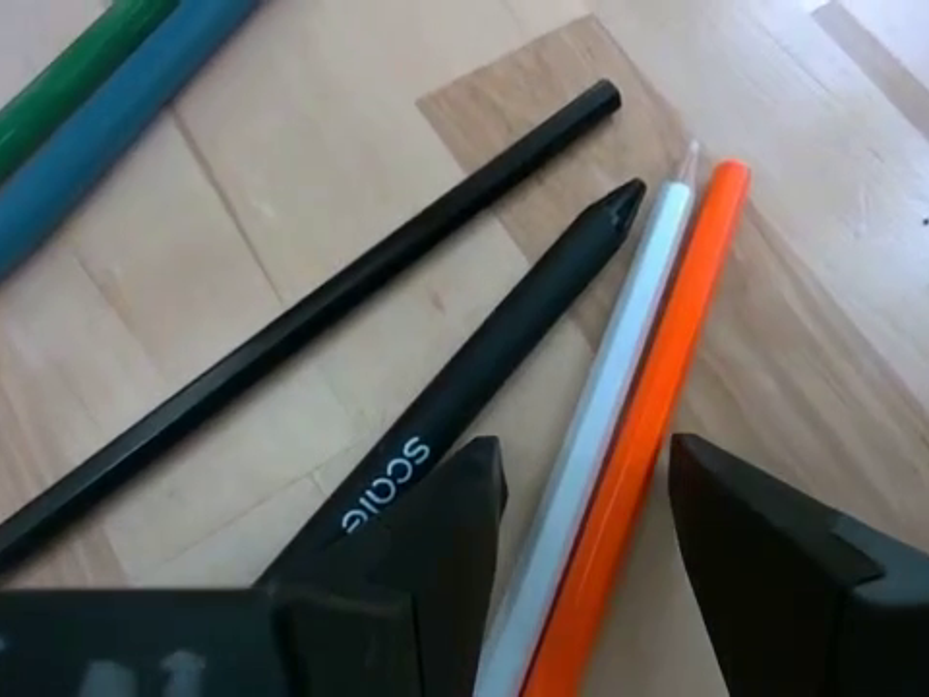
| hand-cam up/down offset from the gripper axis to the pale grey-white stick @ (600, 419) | up: 1.0 cm |
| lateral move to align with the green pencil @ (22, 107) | left: 9.9 cm |
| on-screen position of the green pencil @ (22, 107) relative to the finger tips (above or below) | above |
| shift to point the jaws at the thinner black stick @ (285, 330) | left: 4.9 cm, up: 2.4 cm |
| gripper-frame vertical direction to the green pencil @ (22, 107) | up |
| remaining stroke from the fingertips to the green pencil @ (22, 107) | 2.1 cm |
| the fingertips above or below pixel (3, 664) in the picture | above |
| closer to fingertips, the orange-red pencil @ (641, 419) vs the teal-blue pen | the orange-red pencil |
